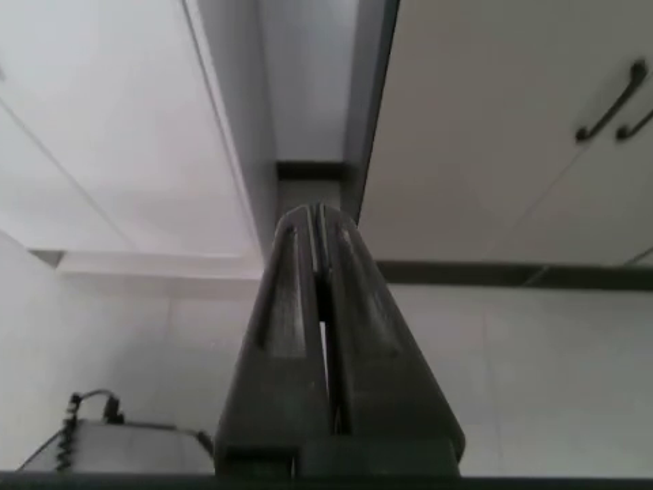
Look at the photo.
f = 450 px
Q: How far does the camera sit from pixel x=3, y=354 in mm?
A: Depth: 961 mm.
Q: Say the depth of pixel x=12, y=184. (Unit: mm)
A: Looks like 723 mm.
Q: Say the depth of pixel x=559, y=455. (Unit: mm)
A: Maybe 1051 mm.
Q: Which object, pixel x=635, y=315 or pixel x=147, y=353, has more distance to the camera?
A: Pixel x=635, y=315, I'd say.
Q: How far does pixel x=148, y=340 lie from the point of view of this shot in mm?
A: Estimated at 987 mm.
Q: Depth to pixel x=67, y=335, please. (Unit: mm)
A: Roughly 980 mm from the viewpoint.
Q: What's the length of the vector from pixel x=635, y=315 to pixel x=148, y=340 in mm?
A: Close to 1155 mm.
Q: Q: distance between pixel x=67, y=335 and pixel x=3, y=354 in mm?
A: I'd say 155 mm.
